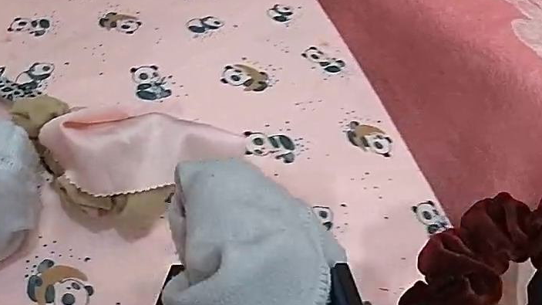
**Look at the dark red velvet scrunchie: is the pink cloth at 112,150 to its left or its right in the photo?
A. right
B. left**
B

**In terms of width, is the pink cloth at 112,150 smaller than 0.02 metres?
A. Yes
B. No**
B

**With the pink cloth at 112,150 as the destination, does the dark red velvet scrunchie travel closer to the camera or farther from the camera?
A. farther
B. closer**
A

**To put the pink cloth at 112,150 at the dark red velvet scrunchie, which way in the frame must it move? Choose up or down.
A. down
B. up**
A

